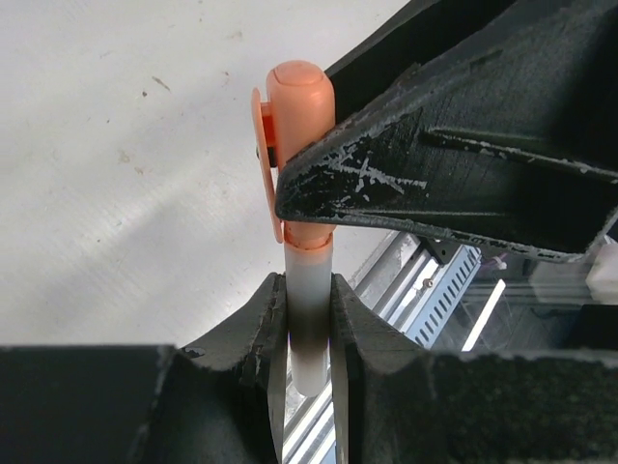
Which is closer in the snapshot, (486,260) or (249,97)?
(249,97)

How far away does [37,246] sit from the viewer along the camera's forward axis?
0.24m

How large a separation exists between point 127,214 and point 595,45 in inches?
10.60

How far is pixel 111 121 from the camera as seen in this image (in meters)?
0.27

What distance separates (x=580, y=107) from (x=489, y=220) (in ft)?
0.11

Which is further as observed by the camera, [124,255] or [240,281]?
[240,281]

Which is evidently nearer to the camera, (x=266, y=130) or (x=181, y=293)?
(x=266, y=130)

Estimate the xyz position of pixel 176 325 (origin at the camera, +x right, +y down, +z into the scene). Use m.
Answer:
(-0.098, 0.065, 0.277)

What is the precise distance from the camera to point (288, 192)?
8.4 cm

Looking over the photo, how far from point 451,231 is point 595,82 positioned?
0.151 ft

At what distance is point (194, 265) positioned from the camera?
28.9 cm

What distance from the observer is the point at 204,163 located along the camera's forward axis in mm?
302

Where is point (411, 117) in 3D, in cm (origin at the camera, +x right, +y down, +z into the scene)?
(2.2, -2.6, 8.2)

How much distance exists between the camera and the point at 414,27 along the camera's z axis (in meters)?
0.10

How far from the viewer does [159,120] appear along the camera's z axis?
0.946 feet

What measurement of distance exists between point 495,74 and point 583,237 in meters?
0.05

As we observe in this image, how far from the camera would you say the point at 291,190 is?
0.276 feet
